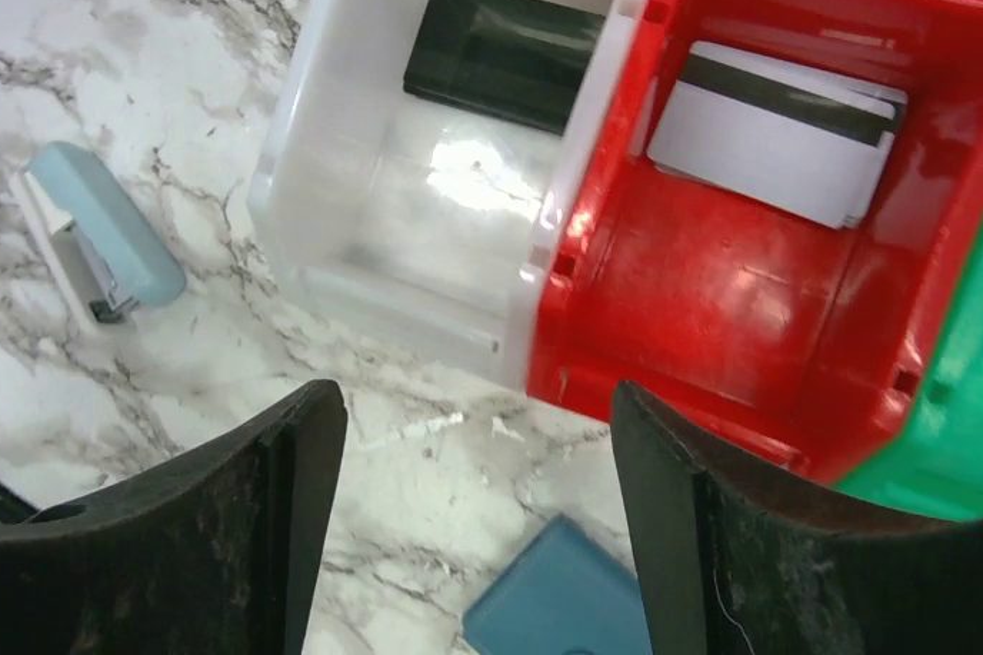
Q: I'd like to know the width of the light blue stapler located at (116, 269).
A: 51 millimeters
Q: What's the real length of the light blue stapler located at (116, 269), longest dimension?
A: 95 millimeters
